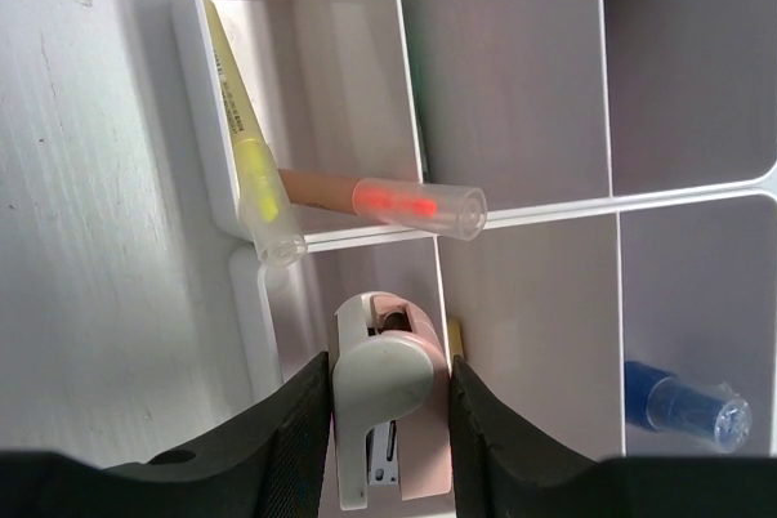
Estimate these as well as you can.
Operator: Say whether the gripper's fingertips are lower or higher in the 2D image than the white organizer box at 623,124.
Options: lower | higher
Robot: lower
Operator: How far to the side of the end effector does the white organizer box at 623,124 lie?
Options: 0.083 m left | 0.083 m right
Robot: 0.083 m right
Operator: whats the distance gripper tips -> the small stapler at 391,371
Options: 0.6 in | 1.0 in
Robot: 1.0 in
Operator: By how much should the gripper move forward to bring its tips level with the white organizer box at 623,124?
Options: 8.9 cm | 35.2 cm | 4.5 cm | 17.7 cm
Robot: 8.9 cm
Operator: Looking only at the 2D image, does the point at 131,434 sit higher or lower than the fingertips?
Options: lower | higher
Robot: lower
